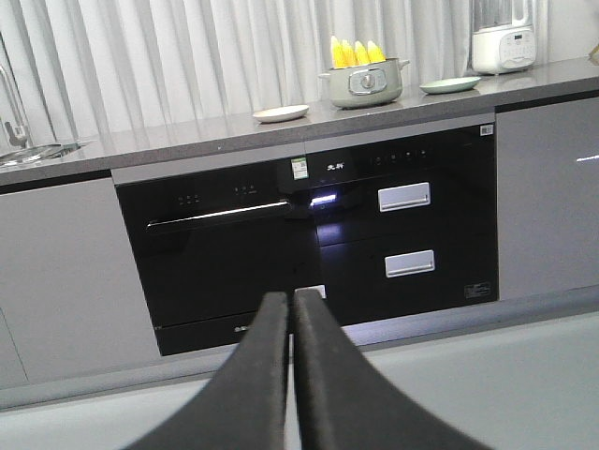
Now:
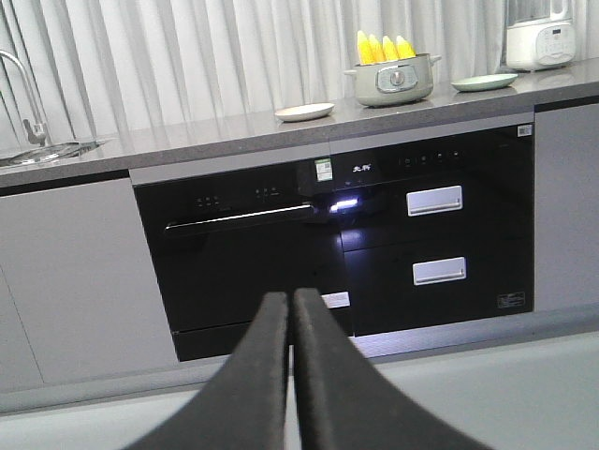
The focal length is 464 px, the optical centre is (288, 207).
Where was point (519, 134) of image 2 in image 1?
[482, 133]
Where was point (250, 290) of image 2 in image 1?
[230, 285]
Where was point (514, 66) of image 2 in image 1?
[479, 69]
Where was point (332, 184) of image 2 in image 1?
[308, 182]
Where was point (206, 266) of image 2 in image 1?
[187, 263]
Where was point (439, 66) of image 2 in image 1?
[409, 69]
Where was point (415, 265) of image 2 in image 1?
[386, 258]
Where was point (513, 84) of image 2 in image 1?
[477, 87]
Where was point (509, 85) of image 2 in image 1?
[473, 88]
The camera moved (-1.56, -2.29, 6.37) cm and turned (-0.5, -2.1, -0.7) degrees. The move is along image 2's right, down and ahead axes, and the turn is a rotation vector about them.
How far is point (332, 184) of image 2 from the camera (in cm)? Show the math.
Match in image 1: (308, 182)
Lens distortion: small
Without the rotation = (308, 182) rotated by (0.5, 2.1, 0.7) degrees = (325, 178)
Parallax in x = 325 - 332 = -7 px, too small to triangulate
Depth ≈ 139.1 cm
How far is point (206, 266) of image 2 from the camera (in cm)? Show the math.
Match in image 1: (187, 263)
Lens distortion: small
Without the rotation = (187, 263) rotated by (0.5, 2.1, 0.7) degrees = (204, 257)
Parallax in y = 257 - 266 = -9 px, too small to triangulate
Depth ≈ 145.5 cm
